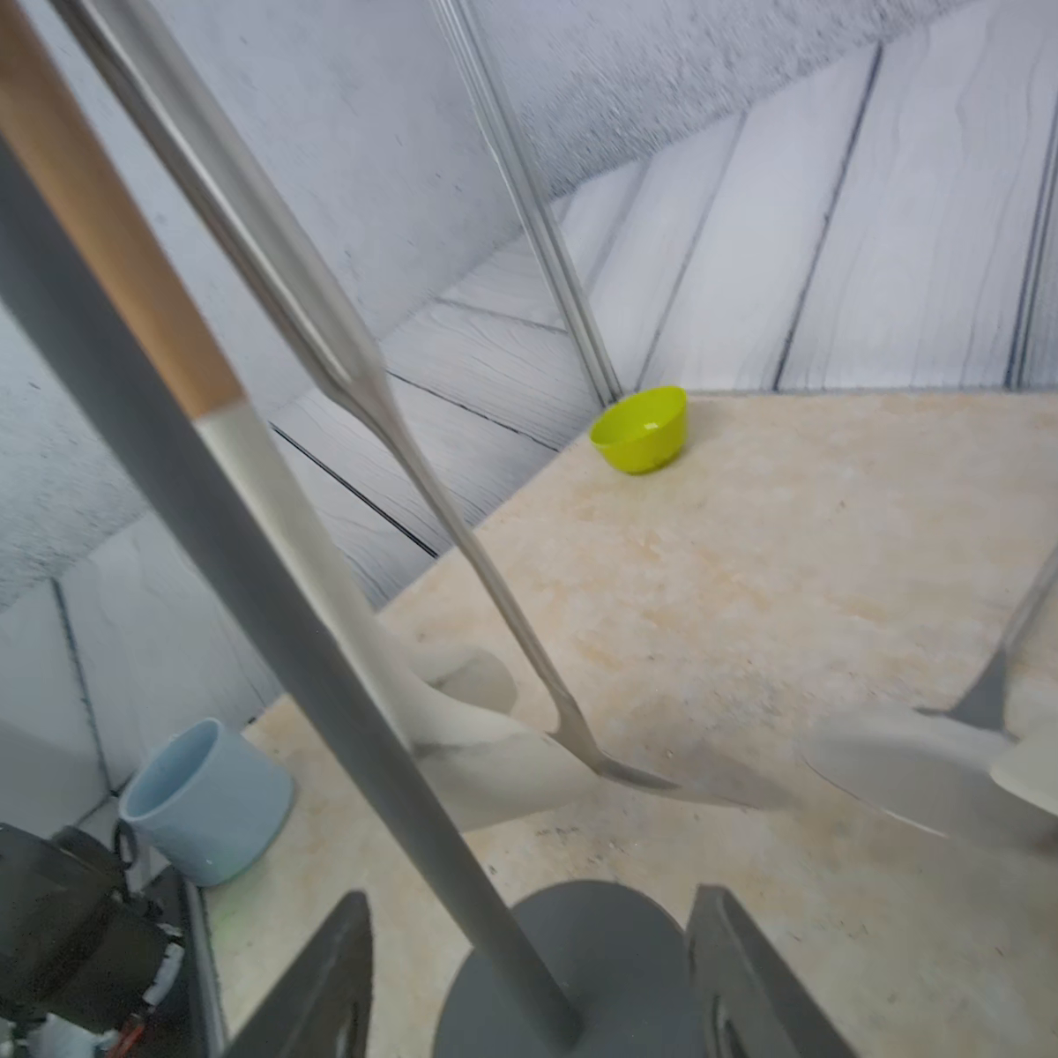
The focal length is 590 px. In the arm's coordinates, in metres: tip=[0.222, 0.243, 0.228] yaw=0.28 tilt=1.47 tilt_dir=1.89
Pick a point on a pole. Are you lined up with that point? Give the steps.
Pole: at (250, 550)
Going straight down, the gripper lands: below the image
Gap right in the image ≈ -0.062 m
Gap up in the image ≈ 0.077 m
Image right, in the arm's axes = (cos(yaw), sin(yaw)) = (cos(0.28), sin(0.28)) = (0.961, 0.276)
Image up, in the arm's axes = (-sin(yaw), cos(yaw)) = (-0.276, 0.961)
Move = gap right * image right + gap up * image up = -0.062 * (0.961, 0.276) + 0.077 * (-0.276, 0.961) = (-0.081, 0.057) m
Goal = tip + move = (0.222, 0.243) + (-0.081, 0.057) = (0.141, 0.300) m
Distance to move = sqrt((-0.081)^2 + 0.057^2) = 0.099 m
Lined up (within 0.02 m)? 0.099 >= 0.02, so no
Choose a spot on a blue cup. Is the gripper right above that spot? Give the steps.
Blue cup: at (204, 805)
Going straight down, the gripper lands: below the image
Gap right in the image ≈ -0.350 m
Gap up in the image ≈ 0.228 m
Image right, in the arm's axes = (cos(yaw), sin(yaw)) = (cos(0.28), sin(0.28)) = (0.961, 0.276)
Image up, in the arm's axes = (-sin(yaw), cos(yaw)) = (-0.276, 0.961)
Move = gap right * image right + gap up * image up = -0.350 * (0.961, 0.276) + 0.228 * (-0.276, 0.961) = (-0.399, 0.123) m
Goal = tip + move = (0.222, 0.243) + (-0.399, 0.123) = (-0.177, 0.366) m
Distance to move = sqrt((-0.399)^2 + 0.123^2) = 0.418 m
Lined up (within 0.02 m)? 0.418 >= 0.02, so no
